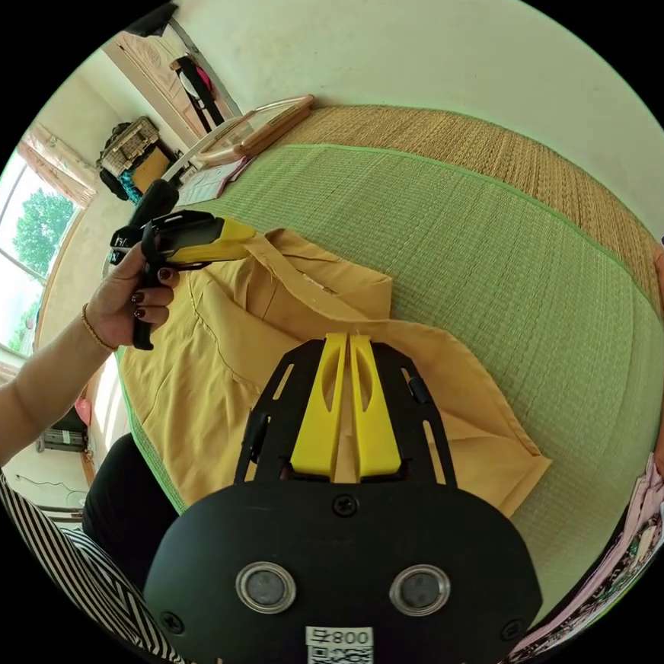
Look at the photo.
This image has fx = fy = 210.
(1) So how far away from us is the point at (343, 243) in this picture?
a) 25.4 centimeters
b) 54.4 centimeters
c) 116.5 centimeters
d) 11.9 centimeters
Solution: a
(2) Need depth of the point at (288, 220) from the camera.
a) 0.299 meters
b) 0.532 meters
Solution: a
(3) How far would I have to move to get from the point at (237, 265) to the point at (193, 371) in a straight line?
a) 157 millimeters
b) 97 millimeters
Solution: a
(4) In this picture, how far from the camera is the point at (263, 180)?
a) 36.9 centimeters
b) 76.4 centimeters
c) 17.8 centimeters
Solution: a
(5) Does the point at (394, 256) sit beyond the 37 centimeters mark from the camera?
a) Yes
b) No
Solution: b
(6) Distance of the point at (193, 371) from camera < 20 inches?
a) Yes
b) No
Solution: a
